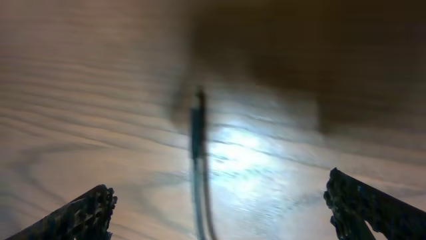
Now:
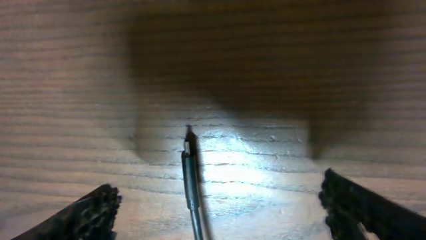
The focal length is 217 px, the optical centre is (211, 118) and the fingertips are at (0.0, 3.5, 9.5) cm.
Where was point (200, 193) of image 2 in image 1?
[203, 150]
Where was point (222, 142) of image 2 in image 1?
[229, 104]
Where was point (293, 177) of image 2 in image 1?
[291, 147]
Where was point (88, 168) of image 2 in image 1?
[114, 116]
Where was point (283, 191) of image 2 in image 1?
[278, 158]
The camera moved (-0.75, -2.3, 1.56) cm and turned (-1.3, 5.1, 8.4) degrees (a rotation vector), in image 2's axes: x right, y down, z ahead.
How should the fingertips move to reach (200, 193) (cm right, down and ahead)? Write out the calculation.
Same point in image 1: (203, 150)
Lens distortion: small
With the camera's turn undone = (203, 150) rotated by (1.3, -5.1, -8.4) degrees = (188, 147)
Shift in y = 147 - 193 = -46 px
Pixels from centre = 147 - 118 = 29 px
Depth = (focal length × move down - pixels from centre × move ahead) / shift = (217 × (-2.3) - 29 × 1.56) / (-46) = (-499.1 - 45.24) / (-46) = -544.34 / (-46) = 11.8 cm
Right of the camera = (x - centre x) × depth / focal length = (200 - 211) × 11.8 / 217 = -0.6 cm
Down from the camera = (y - centre y) × depth / focal length = (193 - 118) × 11.8 / 217 = 4.1 cm
From the fingertips = (right, down, depth) - fingertips = (-0.6, 4.1, 11.8) - (0.0, 3.5, 9.5) = (-0.6, 0.6, 2.3) cm
Between the fingers? no
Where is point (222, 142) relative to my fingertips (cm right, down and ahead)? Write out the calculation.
Same point in image 1: (229, 104)
Lens distortion: small
With the camera's turn undone = (229, 104) rotated by (1.3, -5.1, -8.4) degrees = (207, 98)
Shift in y = 98 - 142 = -44 px
Pixels from centre = 98 - 118 = -20 px
Depth = (focal length × move down - pixels from centre × move ahead) / shift = (217 × (-2.3) - (-20) × 1.56) / (-44) = (-499.1 - (-31.2)) / (-44) = -467.9 / (-44) = 10.6 cm
Right of the camera = (x - centre x) × depth / focal length = (222 - 211) × 10.6 / 217 = 0.5 cm
Down from the camera = (y - centre y) × depth / focal length = (142 - 118) × 10.6 / 217 = 1.2 cm
From the fingertips = (right, down, depth) - fingertips = (0.5, 1.2, 10.6) - (0.0, 3.5, 9.5) = (0.5, -2.3, 1.1) cm
Between the fingers? no
